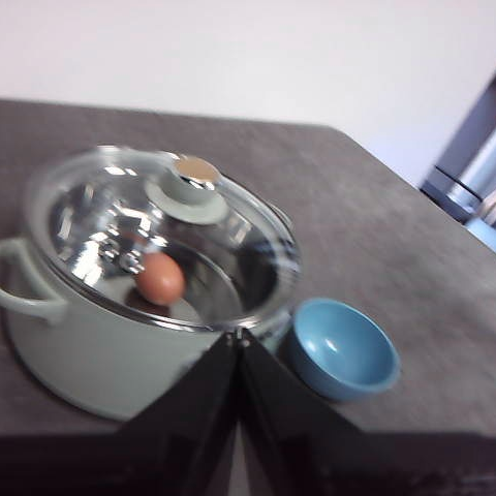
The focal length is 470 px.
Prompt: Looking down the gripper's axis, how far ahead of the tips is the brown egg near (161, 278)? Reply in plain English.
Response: I'd say 28.4 cm.

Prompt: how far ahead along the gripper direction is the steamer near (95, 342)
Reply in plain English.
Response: About 16.8 cm.

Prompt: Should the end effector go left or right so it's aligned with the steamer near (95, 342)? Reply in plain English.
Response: Left!

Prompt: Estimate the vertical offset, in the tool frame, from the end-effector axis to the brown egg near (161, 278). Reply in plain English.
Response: Move 10.7 cm down.

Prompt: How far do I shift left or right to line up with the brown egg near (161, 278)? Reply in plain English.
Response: Estimate: 7.0 cm to the left.

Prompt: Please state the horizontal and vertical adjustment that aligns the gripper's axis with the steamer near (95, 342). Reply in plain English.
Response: Go 9.8 cm to the left and 10.3 cm down.

